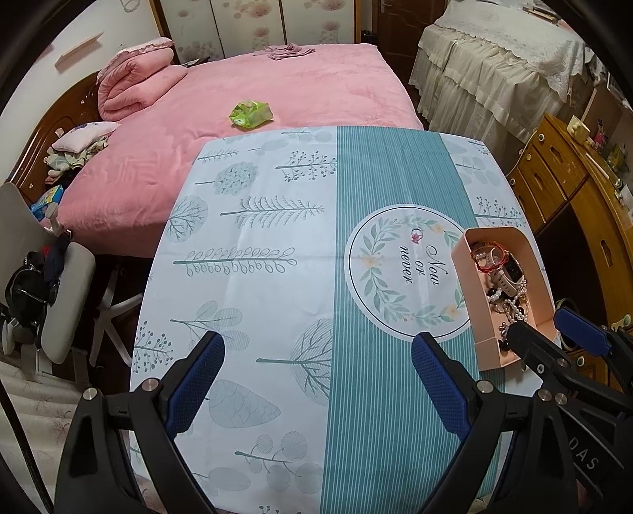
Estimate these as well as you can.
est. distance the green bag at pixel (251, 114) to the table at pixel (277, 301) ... 65.3 cm
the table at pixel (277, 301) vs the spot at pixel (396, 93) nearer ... The table at pixel (277, 301)
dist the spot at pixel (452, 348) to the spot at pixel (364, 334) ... 11.3 cm
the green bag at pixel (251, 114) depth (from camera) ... 64.3 cm
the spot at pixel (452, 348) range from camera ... 25.0 cm
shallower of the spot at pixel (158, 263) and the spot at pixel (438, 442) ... The spot at pixel (438, 442)
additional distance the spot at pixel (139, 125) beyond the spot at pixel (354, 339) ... 64.3 cm
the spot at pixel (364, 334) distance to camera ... 26.9 cm
